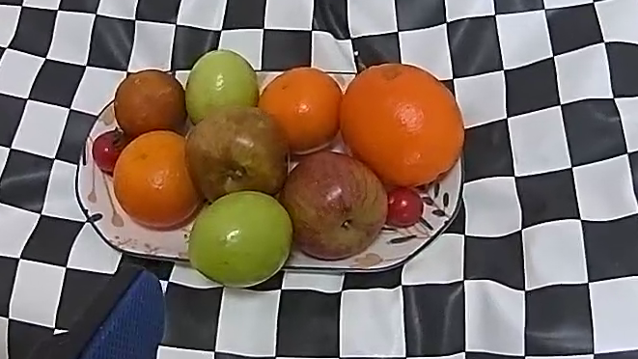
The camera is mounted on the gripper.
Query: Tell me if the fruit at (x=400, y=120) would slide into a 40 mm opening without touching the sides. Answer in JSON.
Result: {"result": false}
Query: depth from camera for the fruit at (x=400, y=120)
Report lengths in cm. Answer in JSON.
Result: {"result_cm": 37.2}
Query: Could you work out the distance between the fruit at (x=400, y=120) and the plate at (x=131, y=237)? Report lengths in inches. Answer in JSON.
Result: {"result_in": 7.9}
